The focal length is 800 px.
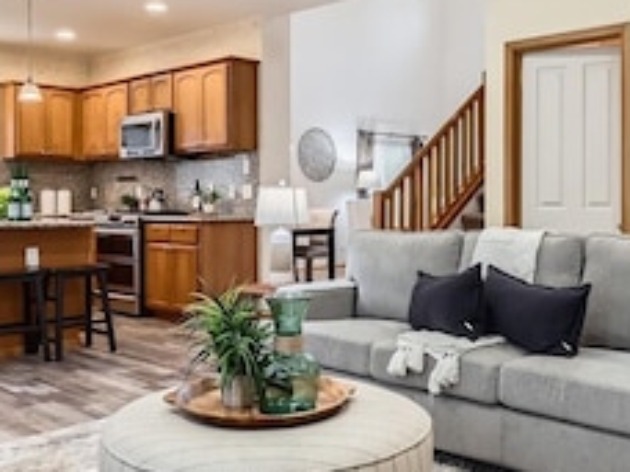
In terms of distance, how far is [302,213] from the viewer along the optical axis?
17.3 ft

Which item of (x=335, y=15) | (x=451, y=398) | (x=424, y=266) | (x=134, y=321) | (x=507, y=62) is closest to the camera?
(x=451, y=398)

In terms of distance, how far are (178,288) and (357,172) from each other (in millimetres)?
2754

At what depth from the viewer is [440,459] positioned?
3297mm

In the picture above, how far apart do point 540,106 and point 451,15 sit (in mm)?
5347

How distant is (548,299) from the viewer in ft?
10.3

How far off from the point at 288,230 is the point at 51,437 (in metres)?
2.59

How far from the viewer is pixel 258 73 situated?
7117mm

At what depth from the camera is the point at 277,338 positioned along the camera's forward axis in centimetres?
240

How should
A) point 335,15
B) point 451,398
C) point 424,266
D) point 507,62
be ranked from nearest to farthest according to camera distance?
point 451,398 < point 424,266 < point 507,62 < point 335,15

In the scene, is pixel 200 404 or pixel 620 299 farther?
pixel 620 299

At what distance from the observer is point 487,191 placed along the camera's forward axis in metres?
5.22

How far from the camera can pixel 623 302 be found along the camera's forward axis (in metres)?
3.25

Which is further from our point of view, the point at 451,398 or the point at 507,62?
the point at 507,62

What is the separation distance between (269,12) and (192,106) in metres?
1.17

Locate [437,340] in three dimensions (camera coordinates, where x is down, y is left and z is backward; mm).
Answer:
(427, -515, -3310)

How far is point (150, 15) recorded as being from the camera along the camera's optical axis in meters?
6.99

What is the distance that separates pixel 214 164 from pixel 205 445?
19.2 feet

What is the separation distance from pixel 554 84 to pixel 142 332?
3635mm

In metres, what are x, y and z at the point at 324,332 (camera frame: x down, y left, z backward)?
(0.44, -0.05, -3.75)

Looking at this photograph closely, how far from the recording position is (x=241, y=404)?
2342 millimetres

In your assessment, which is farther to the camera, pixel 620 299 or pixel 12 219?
pixel 12 219

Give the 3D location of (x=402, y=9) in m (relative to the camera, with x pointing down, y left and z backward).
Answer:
(-2.74, -1.06, -9.45)
